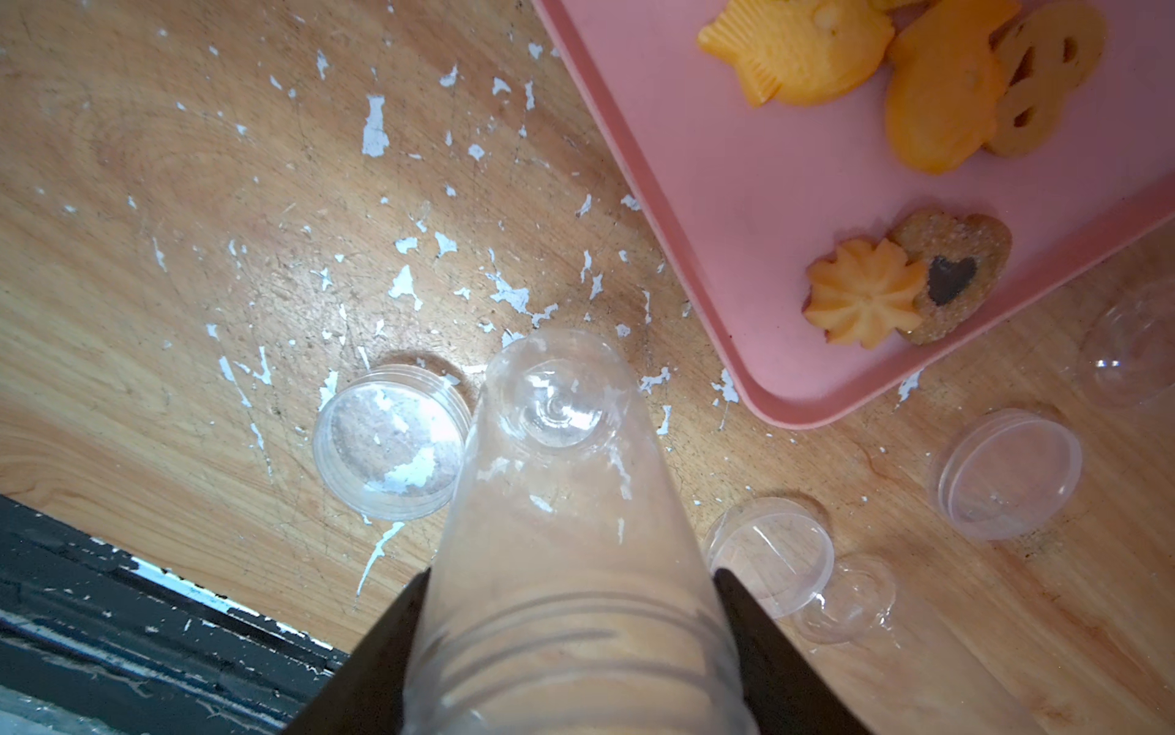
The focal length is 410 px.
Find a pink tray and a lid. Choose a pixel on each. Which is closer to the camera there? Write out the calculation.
Pink tray: at (768, 182), depth ~ 16.4 cm
Lid: at (393, 424), depth ~ 19.0 cm
Depths: 16.4 < 19.0
Answer: pink tray
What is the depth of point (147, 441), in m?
0.186
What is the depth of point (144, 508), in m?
0.196
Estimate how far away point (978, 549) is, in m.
0.231
